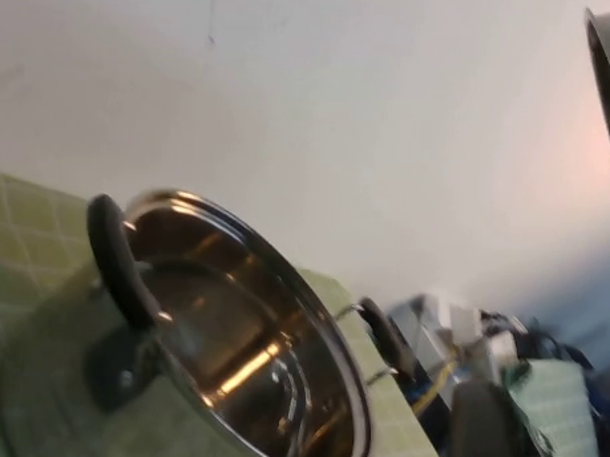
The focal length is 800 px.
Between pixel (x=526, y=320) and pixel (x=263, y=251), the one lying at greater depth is pixel (x=526, y=320).
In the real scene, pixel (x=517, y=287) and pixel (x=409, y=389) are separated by 38.5 centimeters, point to point.
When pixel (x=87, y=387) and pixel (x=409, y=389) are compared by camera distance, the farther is pixel (x=409, y=389).
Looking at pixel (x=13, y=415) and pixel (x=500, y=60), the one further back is pixel (x=500, y=60).
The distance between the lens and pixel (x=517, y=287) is 132.5 centimeters.
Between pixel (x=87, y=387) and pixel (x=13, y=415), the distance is 6.0 centimeters.
